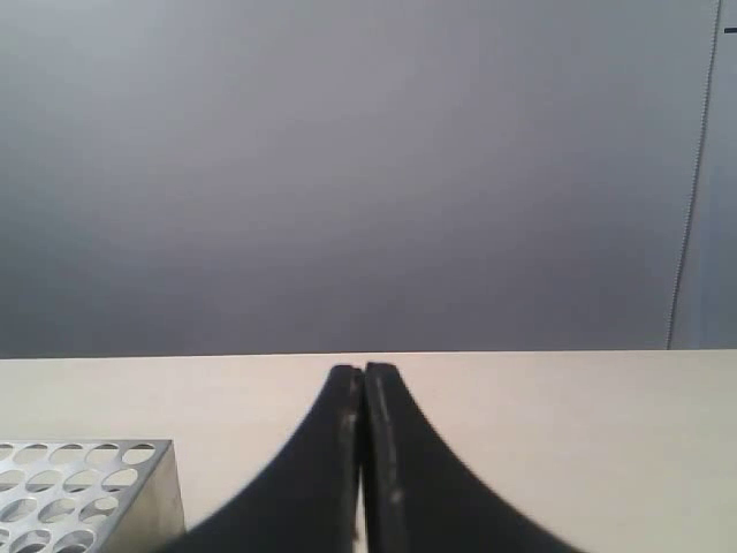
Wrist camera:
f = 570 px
The rack at (81, 490) and the spot at (101, 17): which is further from the camera? Answer in a sentence.
=> Checking the rack at (81, 490) against the spot at (101, 17), the farther from the camera turns out to be the spot at (101, 17).
The spot at (241, 411) and the spot at (167, 274): which is further from the camera? Answer in a sentence.
=> Checking the spot at (241, 411) against the spot at (167, 274), the farther from the camera turns out to be the spot at (167, 274).
How much distance separates the camera from the spot at (142, 210)? Use mm. Answer in a sentence.
=> The estimated depth of the spot at (142, 210) from the camera is 986 millimetres.
Tell me the distance from the viewpoint to the spot at (346, 319). Use mm. Answer in a sentence.
=> The spot at (346, 319) lies at roughly 1004 millimetres from the camera.
how far away is the spot at (241, 411) from the rack at (81, 490)
Use mm. Answer in a sentence.
=> The distance of the rack at (81, 490) from the spot at (241, 411) is about 238 millimetres.
